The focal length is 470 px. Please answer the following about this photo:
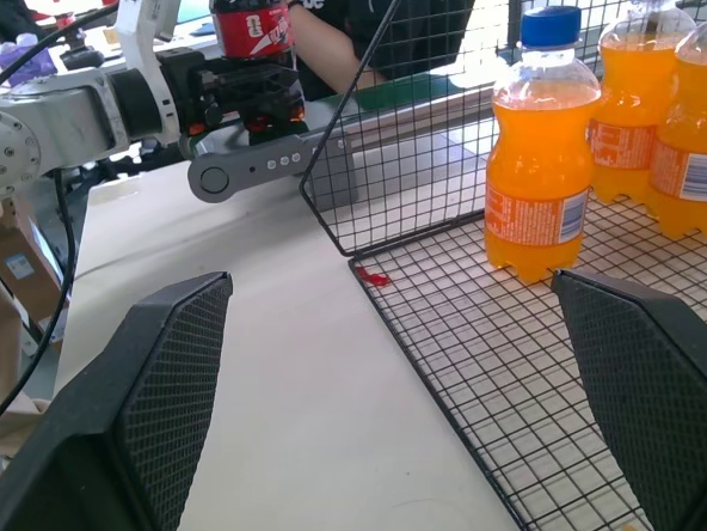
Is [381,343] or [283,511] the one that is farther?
[381,343]

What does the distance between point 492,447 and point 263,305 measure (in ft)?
0.59

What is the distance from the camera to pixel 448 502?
20.7 centimetres

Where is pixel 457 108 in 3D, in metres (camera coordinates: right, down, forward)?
(0.099, -0.149, 0.447)

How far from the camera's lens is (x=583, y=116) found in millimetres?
253

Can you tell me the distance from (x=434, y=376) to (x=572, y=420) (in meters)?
0.07

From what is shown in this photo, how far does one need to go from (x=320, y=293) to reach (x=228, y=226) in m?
0.15

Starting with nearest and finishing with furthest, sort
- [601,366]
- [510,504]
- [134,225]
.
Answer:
[601,366] < [510,504] < [134,225]

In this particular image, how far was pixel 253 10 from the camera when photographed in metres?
0.36

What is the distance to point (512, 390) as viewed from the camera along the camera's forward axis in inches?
9.82

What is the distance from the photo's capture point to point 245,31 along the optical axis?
0.36 meters

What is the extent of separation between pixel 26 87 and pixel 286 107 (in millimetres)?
186

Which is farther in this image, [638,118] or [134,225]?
[134,225]

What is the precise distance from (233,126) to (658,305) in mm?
415

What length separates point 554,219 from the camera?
0.28 meters

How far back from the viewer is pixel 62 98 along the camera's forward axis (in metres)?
0.31

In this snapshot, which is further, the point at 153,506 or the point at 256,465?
the point at 256,465

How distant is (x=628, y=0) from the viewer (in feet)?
1.03

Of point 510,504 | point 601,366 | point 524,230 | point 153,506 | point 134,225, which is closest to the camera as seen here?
point 153,506

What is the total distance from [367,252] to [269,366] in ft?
0.41

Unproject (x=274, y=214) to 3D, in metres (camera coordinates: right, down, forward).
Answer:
(-0.075, -0.048, 0.448)

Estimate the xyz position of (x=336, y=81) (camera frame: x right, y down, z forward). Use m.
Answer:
(-0.029, -0.303, 0.778)

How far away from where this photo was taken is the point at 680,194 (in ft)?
1.00
